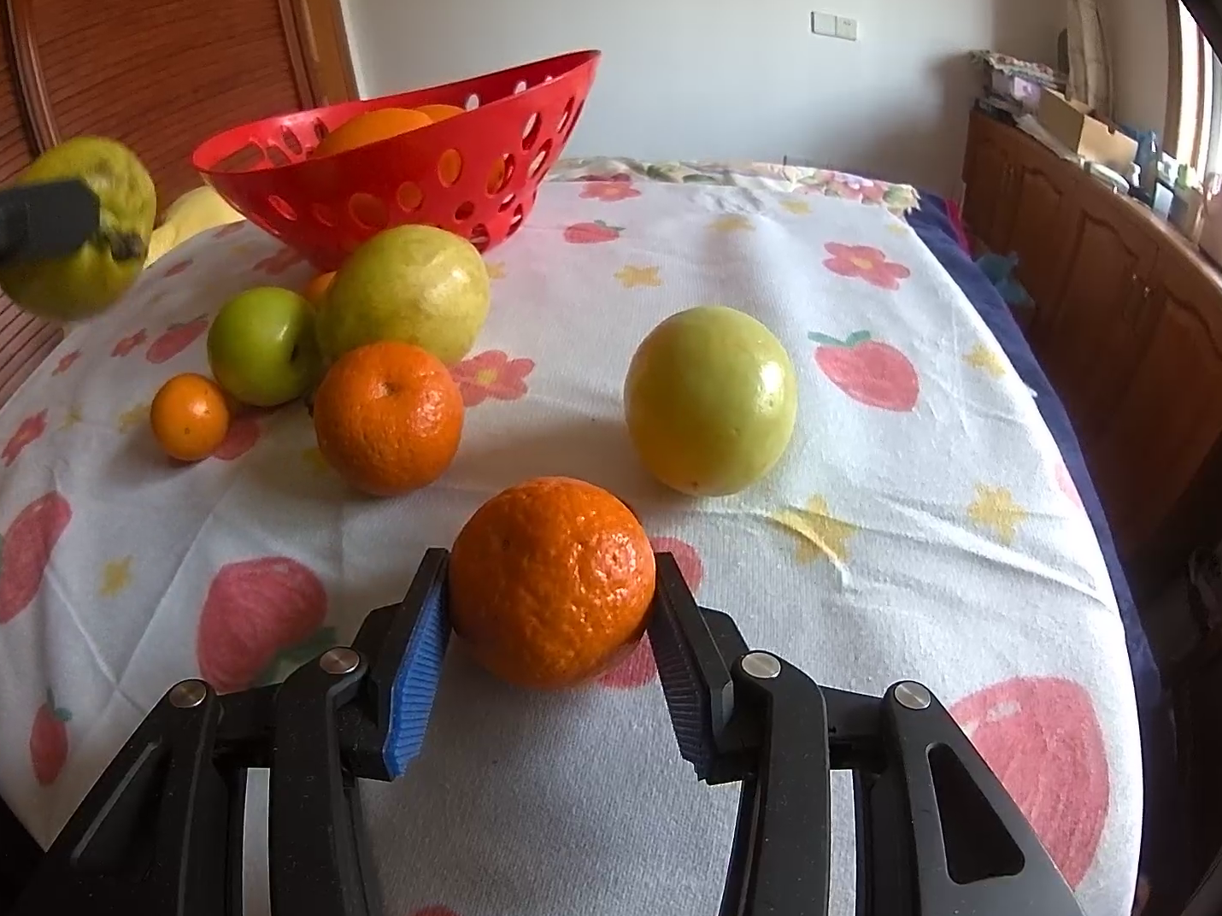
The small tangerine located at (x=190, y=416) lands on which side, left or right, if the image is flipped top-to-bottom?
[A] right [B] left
[B] left
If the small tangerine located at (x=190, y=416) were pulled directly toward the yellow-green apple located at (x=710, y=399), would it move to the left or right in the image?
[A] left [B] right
[B] right
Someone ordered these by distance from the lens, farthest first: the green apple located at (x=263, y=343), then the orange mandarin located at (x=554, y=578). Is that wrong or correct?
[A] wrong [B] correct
[B] correct
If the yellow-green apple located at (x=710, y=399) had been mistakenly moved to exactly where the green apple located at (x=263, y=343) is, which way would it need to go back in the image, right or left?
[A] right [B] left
[A] right
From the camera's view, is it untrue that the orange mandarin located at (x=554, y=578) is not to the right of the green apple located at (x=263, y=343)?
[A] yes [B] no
[A] yes
